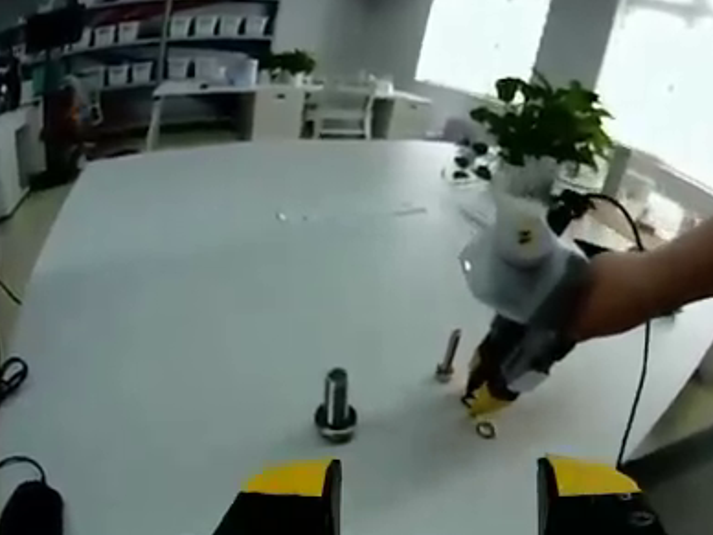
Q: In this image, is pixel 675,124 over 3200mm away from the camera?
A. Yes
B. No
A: B.
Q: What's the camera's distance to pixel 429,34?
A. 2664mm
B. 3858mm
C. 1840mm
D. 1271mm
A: B.
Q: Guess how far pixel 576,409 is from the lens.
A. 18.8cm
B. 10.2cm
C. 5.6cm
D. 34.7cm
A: D.
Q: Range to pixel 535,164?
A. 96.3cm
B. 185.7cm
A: A.
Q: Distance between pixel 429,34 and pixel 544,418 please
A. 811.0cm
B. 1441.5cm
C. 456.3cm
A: C.
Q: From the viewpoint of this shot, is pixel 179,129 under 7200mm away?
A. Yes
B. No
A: A.
